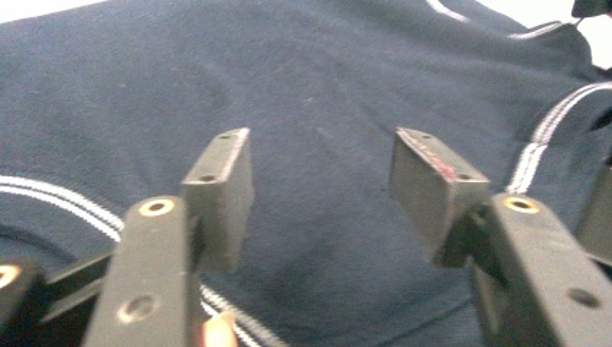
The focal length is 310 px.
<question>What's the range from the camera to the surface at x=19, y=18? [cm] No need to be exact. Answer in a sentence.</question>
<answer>The distance between the camera and the surface at x=19, y=18 comes out to 23 cm.</answer>
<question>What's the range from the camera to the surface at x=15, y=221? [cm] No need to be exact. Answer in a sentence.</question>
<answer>The distance between the camera and the surface at x=15, y=221 comes out to 13 cm.</answer>
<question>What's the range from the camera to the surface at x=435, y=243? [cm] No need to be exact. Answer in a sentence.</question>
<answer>The distance between the camera and the surface at x=435, y=243 comes out to 9 cm.</answer>
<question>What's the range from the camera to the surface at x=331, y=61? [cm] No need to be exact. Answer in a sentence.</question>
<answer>The distance between the camera and the surface at x=331, y=61 comes out to 23 cm.</answer>
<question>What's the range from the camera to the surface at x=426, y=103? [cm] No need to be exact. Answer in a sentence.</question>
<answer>The distance between the camera and the surface at x=426, y=103 comes out to 22 cm.</answer>
